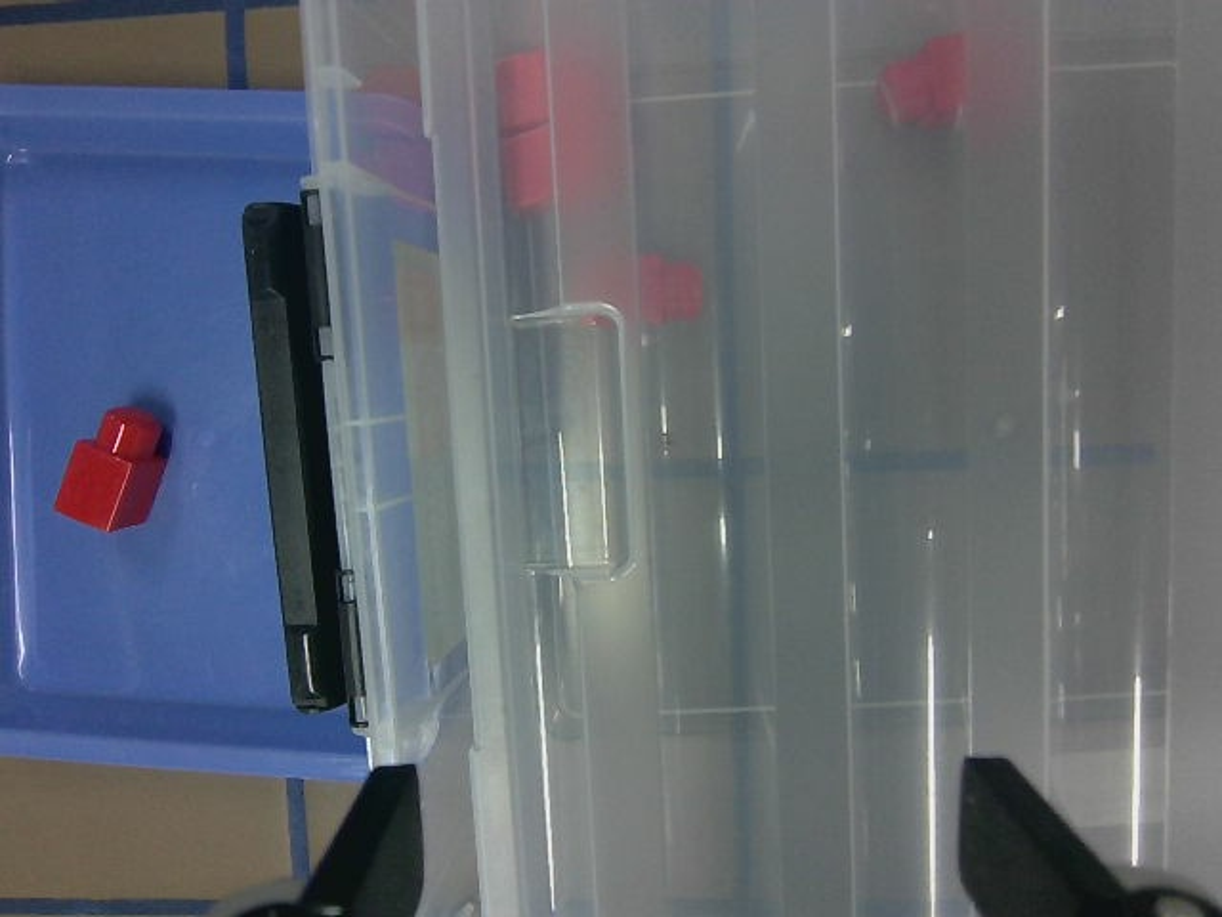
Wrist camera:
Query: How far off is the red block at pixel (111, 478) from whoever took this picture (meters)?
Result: 0.428 meters
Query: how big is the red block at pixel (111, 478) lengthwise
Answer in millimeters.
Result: 59 millimeters
